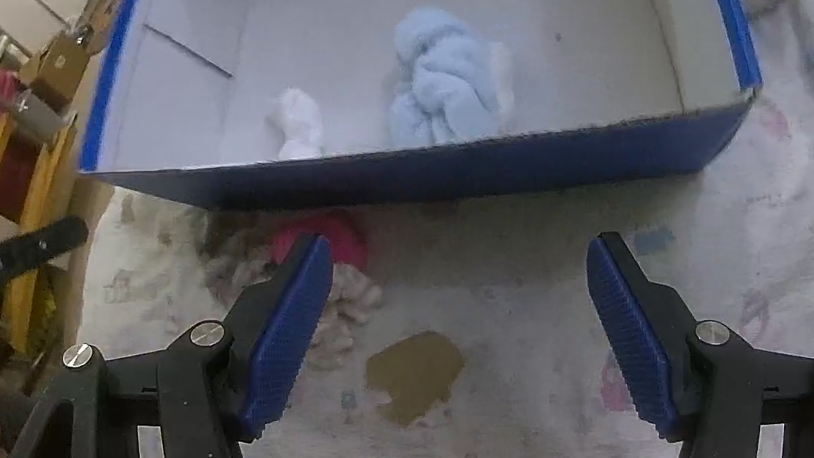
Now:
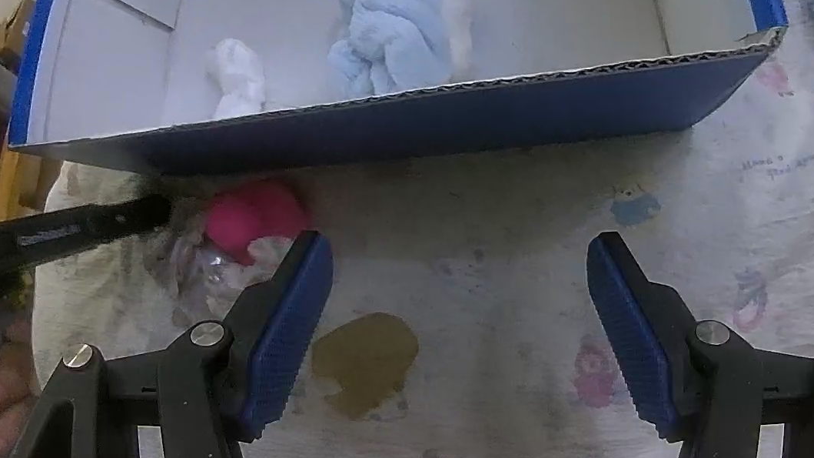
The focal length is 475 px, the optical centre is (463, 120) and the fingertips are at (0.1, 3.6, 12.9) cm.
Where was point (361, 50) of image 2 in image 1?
[422, 104]
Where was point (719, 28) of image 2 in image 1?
[718, 85]
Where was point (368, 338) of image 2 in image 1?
[416, 355]
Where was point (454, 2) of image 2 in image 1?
[500, 64]
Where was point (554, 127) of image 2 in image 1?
[584, 170]
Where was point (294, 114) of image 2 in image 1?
[354, 158]
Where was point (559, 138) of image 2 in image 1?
[589, 181]
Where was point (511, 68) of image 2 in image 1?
[550, 121]
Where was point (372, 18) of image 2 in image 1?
[432, 77]
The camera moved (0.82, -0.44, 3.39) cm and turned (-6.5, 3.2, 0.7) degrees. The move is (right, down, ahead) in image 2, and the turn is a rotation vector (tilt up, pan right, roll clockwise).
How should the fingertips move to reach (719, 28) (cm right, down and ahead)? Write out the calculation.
Same point in image 1: (718, 85)
Lens distortion: noticeable, but triangulation still works here
Corrected for the turn = (718, 85) rotated by (6.5, -3.2, -0.7) degrees = (688, 29)
Disparity in x = 688 − 719 = -31 px
Pixels from centre = 688 − 463 = 225 px
Depth = (focal length × move right − pixels from centre × move ahead) ÷ disparity = (475 × 0.82 − 225 × 3.39) ÷ (-31) = (389.5 − 762.75) ÷ (-31) = -373.25 ÷ (-31) = 12.0 cm
Right of the camera ≈ 7.4 cm
Down from the camera ≈ -2.7 cm
From the fingertips = (right, down, depth) − fingertips = (7.4, -2.7, 12.0) − (0.1, 3.6, 12.9) = (7.3, -6.3, -0.9) cm
Would the fingertips close on that exact spot? no
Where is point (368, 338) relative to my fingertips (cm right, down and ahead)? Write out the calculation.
Same point in image 1: (416, 355)
Lens distortion: too large to triangulate
Depth ≈ 19.3 cm
Right of the camera ≈ -4.3 cm
Down from the camera ≈ 9.7 cm
From the fingertips = (right, down, depth) − fingertips = (-4.3, 9.7, 19.3) − (0.1, 3.6, 12.9) = (-4.4, 6.1, 6.4) cm
Would the fingertips close on that exact spot? no
